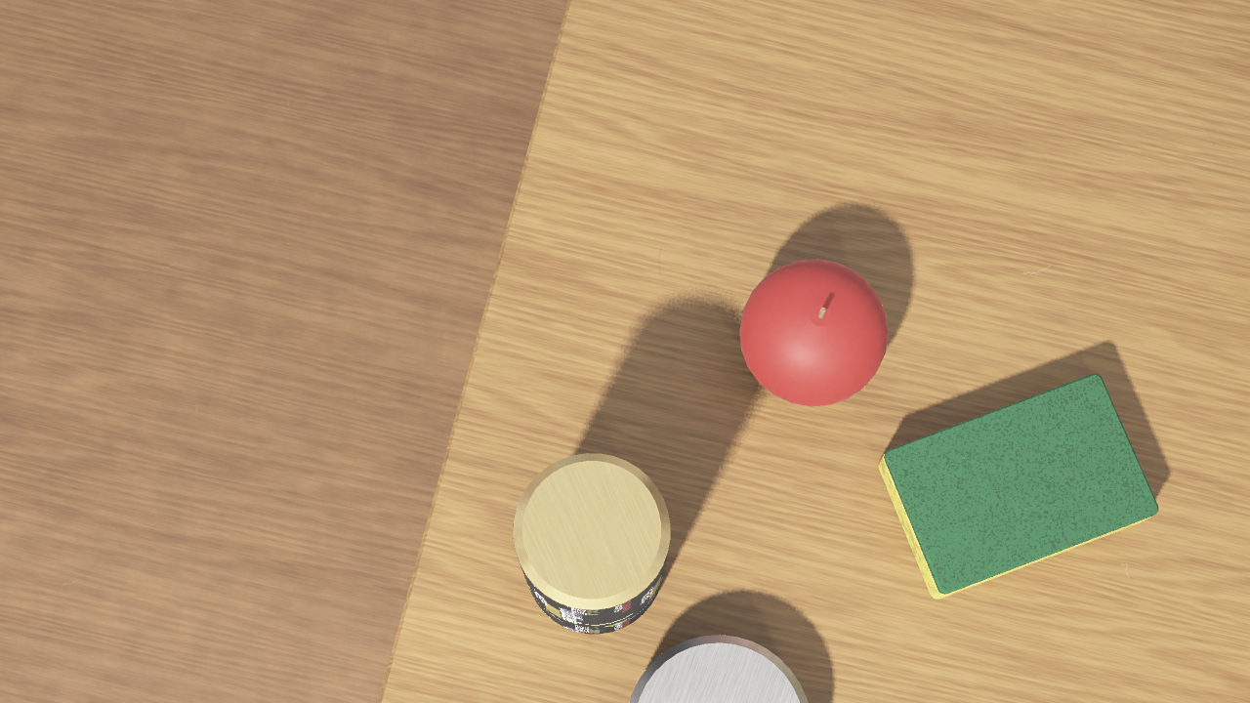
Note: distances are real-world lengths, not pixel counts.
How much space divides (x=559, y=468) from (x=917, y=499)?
0.19m

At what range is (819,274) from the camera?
892mm

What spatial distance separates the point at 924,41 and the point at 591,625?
0.35 meters

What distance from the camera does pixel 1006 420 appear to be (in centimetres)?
90.9

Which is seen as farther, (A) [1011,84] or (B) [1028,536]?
(A) [1011,84]

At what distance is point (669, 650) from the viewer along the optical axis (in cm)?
87.9

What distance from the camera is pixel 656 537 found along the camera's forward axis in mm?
800

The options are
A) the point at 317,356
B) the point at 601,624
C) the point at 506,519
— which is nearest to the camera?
the point at 601,624

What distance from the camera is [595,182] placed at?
0.96 metres

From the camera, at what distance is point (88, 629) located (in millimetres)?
1746

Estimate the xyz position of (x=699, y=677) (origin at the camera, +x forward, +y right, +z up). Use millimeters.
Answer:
(873, 34, -148)

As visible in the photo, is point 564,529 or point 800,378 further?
point 800,378

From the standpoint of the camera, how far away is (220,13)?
1.89 meters

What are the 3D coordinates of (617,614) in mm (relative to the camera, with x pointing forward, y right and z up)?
(836, -3, -114)

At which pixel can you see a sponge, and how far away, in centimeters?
(1017, 485), 90.1 centimeters

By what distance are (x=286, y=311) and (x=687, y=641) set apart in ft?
3.32

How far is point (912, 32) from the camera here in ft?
3.23

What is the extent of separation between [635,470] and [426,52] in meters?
1.14
